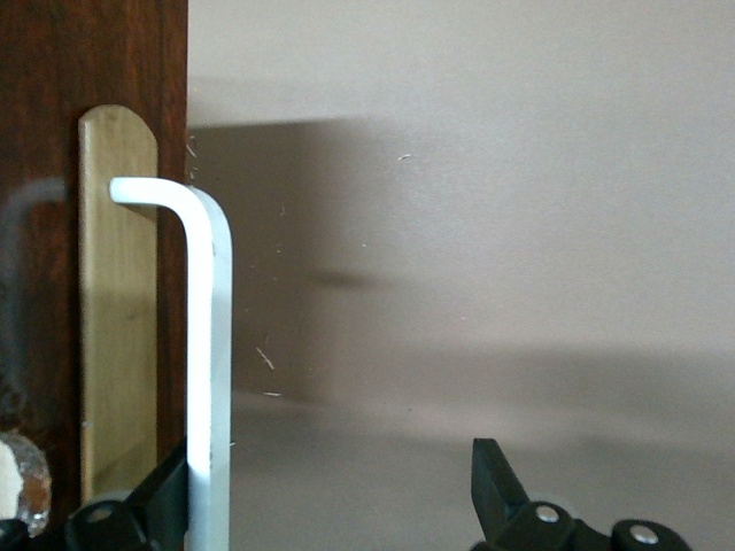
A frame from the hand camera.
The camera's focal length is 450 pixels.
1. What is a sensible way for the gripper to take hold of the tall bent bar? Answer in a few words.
Close on its straight upright part
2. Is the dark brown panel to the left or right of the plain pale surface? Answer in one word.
Left
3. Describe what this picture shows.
A white bent handle stands out from a light wooden strip on a dark brown wooden panel, in front of a plain pale background, with black gripper fingers at the bottom edge.
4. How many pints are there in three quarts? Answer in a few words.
Six pints
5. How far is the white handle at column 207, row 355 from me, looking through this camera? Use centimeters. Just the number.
12.0
